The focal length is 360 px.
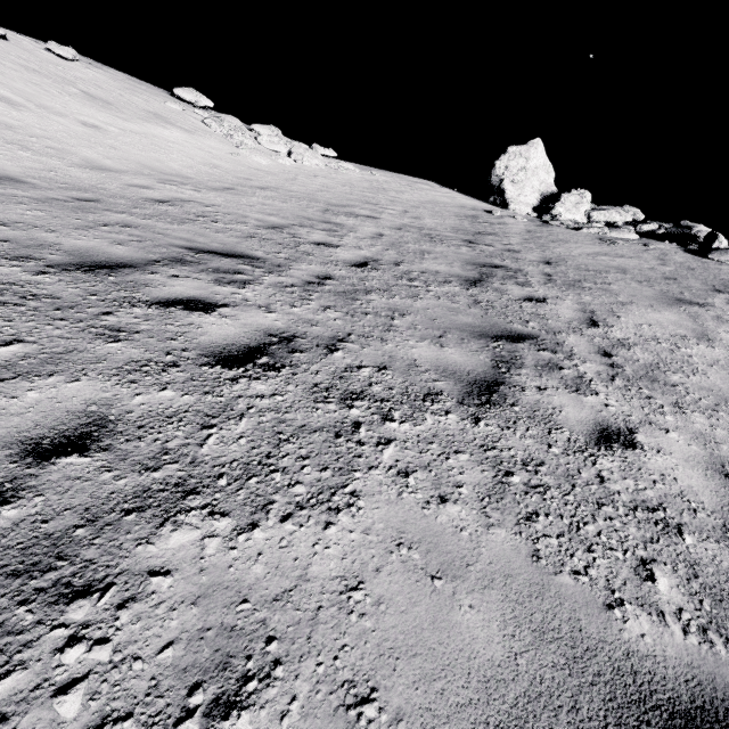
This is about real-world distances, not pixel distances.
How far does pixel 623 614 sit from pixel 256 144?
18.1 meters

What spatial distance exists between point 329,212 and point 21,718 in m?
10.3

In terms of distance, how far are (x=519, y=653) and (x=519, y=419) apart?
1.92m

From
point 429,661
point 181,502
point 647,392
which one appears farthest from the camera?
point 647,392

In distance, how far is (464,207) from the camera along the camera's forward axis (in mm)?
15188

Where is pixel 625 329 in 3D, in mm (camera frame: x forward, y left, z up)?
(6148, -4410, 586)

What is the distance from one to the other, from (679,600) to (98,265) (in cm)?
532

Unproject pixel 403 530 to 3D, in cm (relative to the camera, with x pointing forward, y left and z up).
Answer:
(188, -20, -85)

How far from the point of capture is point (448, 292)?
6.26 metres

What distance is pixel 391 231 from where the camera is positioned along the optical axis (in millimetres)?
9688

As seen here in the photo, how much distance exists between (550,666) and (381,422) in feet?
5.18

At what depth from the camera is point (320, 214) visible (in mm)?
9406

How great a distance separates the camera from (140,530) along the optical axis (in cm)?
157

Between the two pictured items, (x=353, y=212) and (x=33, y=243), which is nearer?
(x=33, y=243)

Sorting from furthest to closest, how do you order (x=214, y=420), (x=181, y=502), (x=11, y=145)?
(x=11, y=145) > (x=214, y=420) > (x=181, y=502)

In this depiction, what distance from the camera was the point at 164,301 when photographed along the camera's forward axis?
352 centimetres

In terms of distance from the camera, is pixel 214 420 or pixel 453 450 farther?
pixel 453 450

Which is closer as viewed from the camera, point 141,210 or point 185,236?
point 185,236

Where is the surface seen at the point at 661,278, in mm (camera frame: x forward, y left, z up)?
(9680, -7880, 2284)

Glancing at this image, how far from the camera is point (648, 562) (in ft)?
6.77

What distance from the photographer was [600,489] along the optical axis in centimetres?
256

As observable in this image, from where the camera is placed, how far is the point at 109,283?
3.56 metres

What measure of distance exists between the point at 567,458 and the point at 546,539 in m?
0.96
